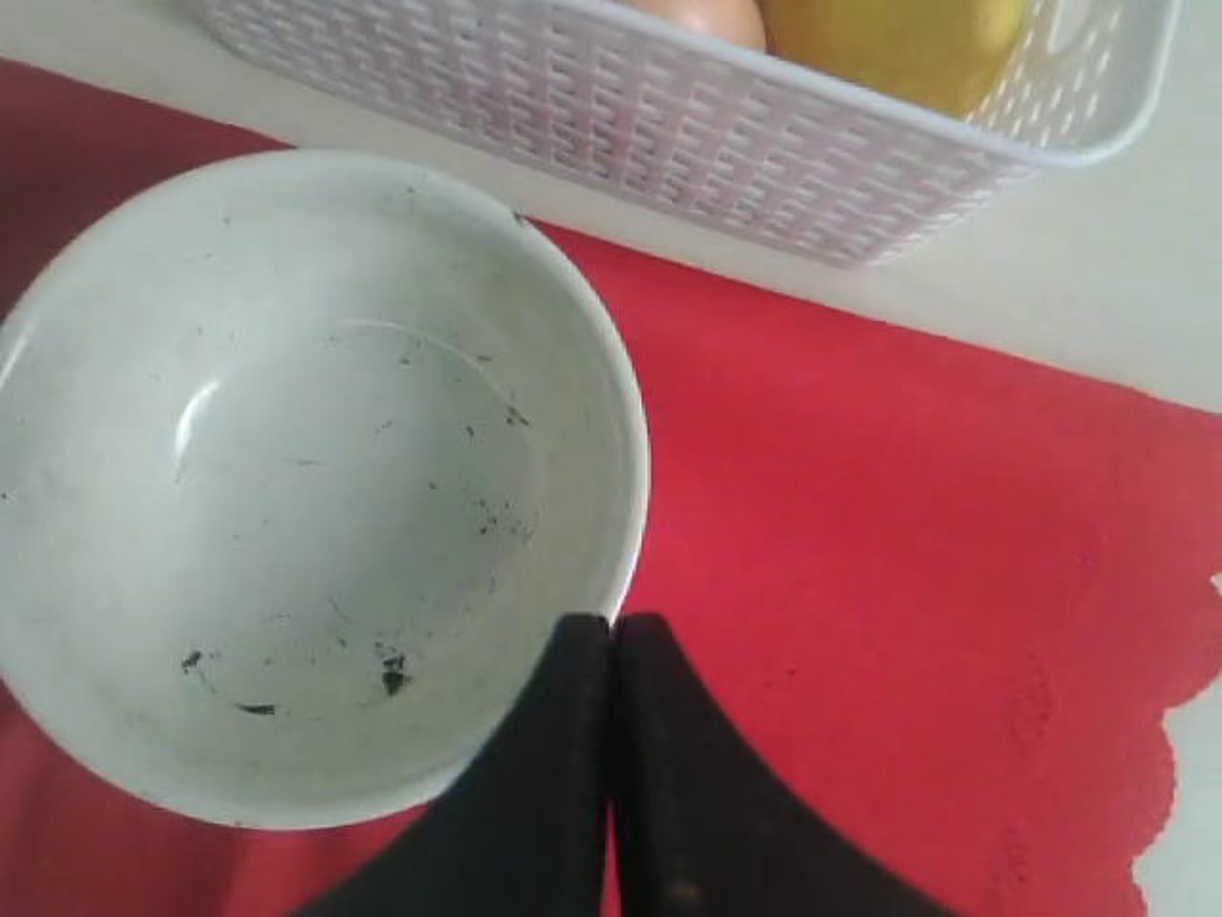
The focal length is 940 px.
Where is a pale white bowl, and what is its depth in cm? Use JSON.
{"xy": [325, 453], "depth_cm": 22.3}
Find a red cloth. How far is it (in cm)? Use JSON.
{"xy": [930, 558], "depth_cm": 22.9}
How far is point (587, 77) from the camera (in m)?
0.186
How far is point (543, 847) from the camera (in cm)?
6.9
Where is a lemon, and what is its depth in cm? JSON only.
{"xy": [927, 52], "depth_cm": 20.2}
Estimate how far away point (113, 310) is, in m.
0.191
